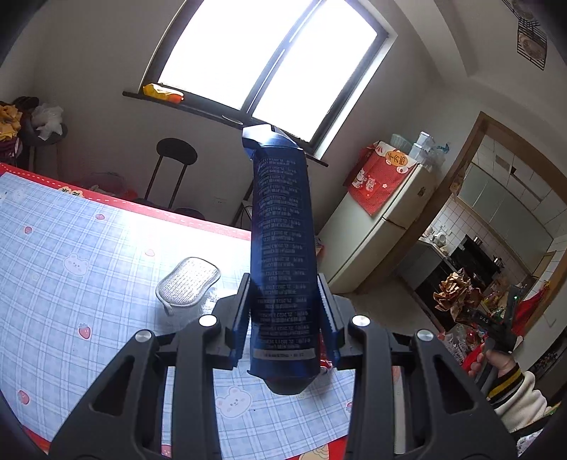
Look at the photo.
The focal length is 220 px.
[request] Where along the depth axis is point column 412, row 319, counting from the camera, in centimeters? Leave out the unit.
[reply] 231.9
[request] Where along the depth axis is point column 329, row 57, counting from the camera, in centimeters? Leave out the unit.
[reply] 127.8
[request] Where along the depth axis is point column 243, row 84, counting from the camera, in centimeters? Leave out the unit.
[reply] 121.7
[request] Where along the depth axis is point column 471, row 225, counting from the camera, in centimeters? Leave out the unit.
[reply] 264.1
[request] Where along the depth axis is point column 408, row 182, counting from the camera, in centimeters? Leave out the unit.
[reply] 140.0
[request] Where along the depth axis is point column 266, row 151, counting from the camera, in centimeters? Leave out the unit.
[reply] 13.2
